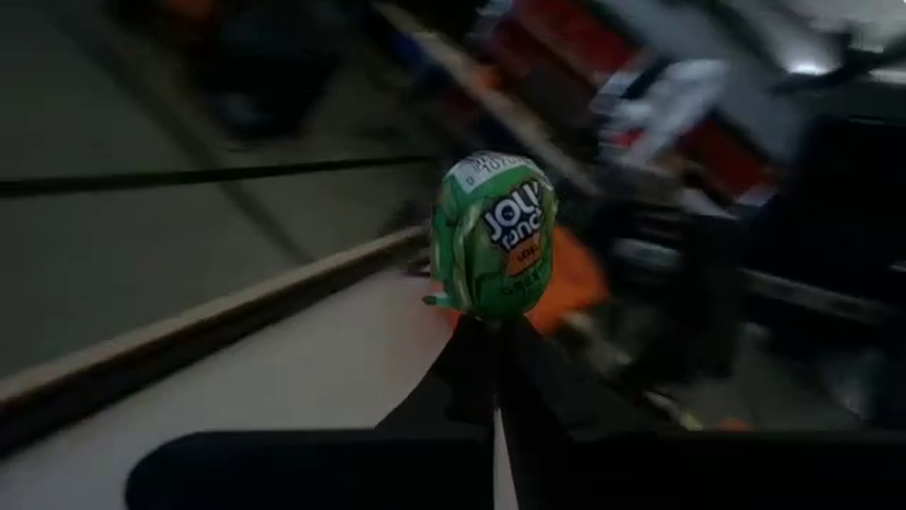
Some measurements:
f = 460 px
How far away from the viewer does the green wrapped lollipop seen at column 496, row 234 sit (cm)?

About 9.5 cm.

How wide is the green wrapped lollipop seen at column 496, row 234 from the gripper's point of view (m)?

About 0.027 m.

